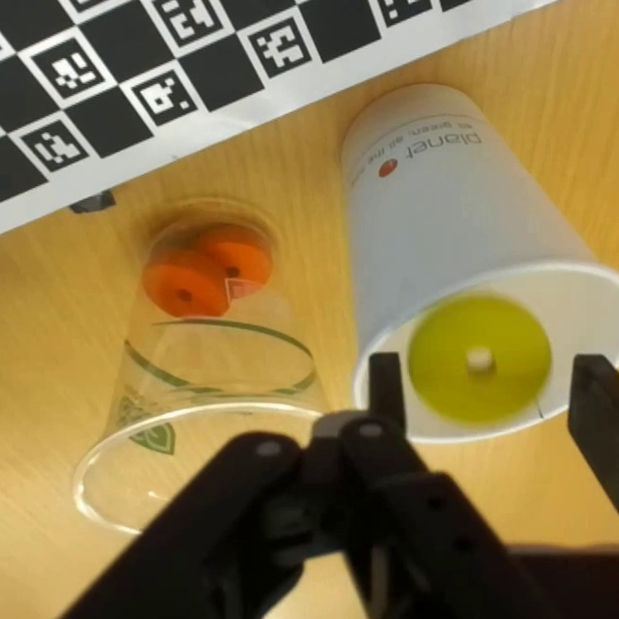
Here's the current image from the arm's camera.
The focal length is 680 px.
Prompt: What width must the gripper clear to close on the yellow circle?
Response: 39 mm

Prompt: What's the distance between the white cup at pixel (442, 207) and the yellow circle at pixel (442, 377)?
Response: 48 mm

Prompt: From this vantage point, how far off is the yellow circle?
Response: 185 mm

